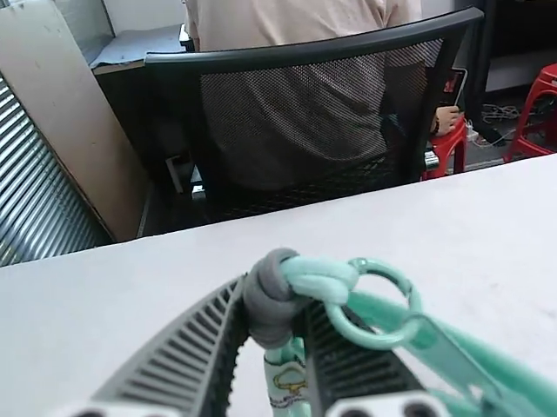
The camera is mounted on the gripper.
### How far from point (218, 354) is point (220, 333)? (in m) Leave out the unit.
0.006

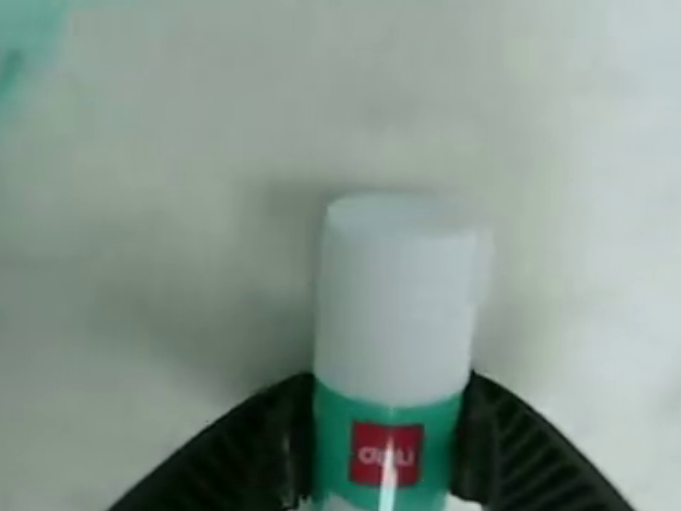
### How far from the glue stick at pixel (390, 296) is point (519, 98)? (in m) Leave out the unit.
0.033

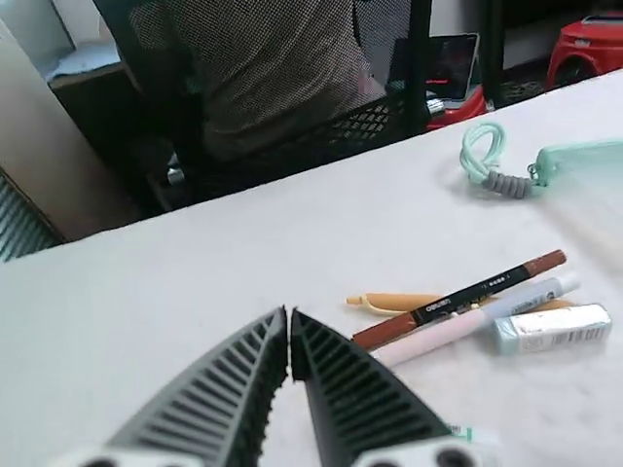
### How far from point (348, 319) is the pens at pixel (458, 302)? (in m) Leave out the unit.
0.063

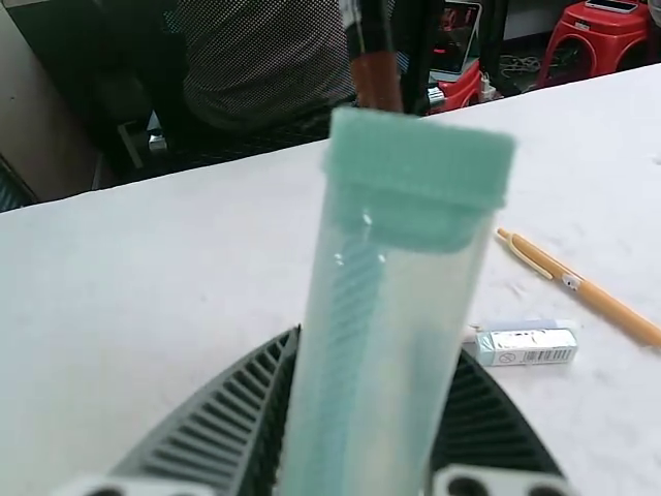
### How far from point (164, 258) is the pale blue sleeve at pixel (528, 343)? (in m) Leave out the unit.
0.256

